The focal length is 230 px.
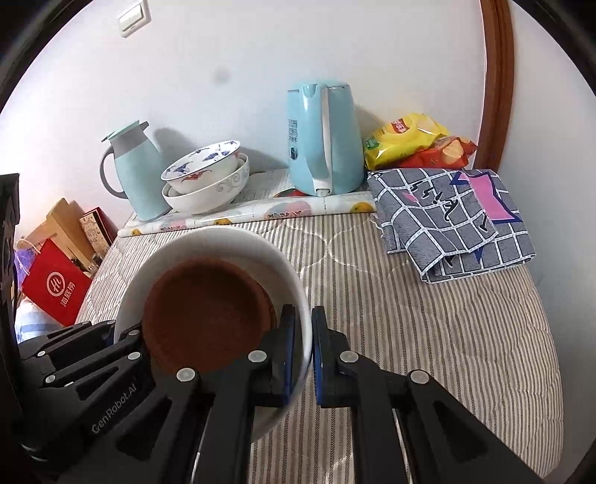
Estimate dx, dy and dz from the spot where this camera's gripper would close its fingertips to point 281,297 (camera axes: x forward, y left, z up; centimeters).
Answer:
(-1.0, 1.3, 1.3)

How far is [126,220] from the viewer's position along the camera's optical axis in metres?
0.661

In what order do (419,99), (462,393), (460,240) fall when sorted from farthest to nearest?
(419,99) → (460,240) → (462,393)

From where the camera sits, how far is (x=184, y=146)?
0.480 m

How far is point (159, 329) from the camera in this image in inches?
3.97

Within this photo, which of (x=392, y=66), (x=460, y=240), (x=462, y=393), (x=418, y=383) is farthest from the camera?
(x=392, y=66)

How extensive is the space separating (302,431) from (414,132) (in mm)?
492

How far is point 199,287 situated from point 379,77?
0.506 meters

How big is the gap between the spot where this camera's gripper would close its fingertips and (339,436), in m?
0.160

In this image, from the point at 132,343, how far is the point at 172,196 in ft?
1.315

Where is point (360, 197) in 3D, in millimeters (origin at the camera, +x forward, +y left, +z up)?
(360, -94, 92)

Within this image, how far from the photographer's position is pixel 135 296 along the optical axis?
11.7 centimetres

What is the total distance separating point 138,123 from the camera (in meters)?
0.353

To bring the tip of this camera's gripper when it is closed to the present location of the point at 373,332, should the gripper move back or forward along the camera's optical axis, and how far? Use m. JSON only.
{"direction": "forward", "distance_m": 0.117}

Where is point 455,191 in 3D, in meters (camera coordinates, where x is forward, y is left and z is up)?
(0.295, -0.242, 0.098)

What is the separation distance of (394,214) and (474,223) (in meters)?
0.143

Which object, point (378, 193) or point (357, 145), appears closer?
point (378, 193)

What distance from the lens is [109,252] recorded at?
0.432 metres

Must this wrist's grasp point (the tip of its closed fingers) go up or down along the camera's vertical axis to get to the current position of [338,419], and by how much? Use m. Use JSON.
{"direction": "down", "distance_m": 0.133}

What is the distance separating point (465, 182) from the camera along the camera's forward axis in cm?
28.6

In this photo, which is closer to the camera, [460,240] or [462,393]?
[462,393]

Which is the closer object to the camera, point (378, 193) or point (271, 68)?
point (378, 193)

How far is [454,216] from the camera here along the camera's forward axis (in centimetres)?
29.1

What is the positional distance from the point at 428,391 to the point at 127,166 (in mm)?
583

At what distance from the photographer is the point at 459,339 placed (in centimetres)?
21.6

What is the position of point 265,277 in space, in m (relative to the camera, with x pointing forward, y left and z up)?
(0.129, 0.021, -0.014)

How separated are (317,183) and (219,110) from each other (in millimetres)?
300
